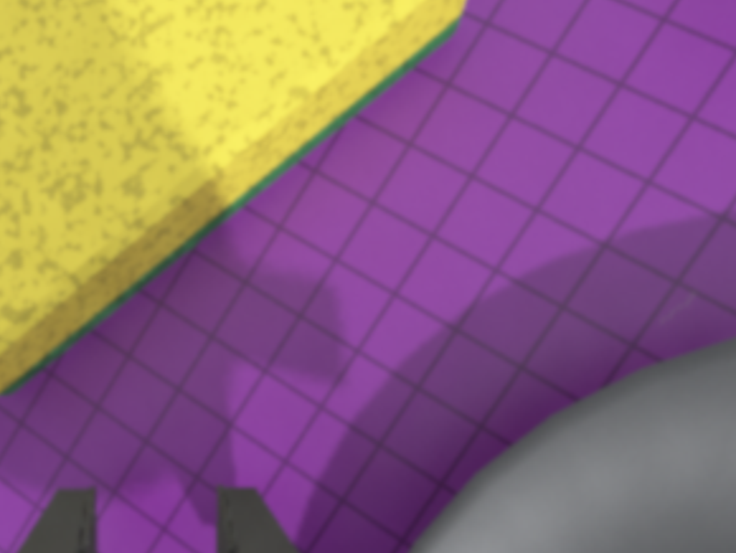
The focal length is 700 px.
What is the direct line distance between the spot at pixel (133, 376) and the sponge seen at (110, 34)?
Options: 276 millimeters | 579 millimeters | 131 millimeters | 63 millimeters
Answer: 63 millimeters
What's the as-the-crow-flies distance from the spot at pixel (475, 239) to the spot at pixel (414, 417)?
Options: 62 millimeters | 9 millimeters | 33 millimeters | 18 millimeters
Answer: 33 millimeters
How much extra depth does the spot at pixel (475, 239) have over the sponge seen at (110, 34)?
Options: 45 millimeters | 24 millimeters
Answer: 24 millimeters
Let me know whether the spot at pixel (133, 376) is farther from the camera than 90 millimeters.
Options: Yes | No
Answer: Yes
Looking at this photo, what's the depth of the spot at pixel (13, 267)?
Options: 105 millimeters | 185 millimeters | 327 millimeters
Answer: 105 millimeters
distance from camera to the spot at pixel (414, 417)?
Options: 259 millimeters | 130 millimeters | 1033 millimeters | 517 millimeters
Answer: 130 millimeters
